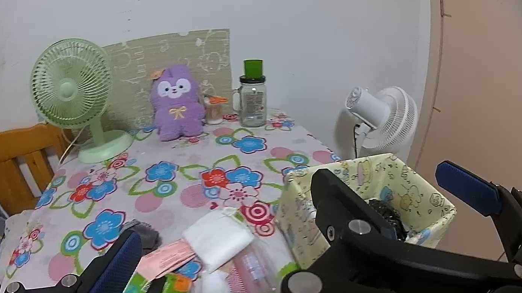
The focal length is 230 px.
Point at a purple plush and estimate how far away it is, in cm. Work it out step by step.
Position in the image: (178, 106)
Opposite edges: (152, 106), (201, 98)
Apparent size = √((201 - 152)² + (106 - 98)²) = 50 px
Real size ≈ 13.7 cm
Distance from the camera = focal length × real size / apparent size = 230 × 13.7 / 50 = 63.0 cm
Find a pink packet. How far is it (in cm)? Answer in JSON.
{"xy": [170, 257], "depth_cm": 27.3}
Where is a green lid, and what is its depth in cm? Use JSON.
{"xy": [253, 69], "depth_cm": 57.7}
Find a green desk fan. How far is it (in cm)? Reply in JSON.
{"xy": [72, 91], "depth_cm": 38.7}
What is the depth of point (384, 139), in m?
0.690
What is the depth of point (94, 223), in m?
0.345
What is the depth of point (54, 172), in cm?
66.9
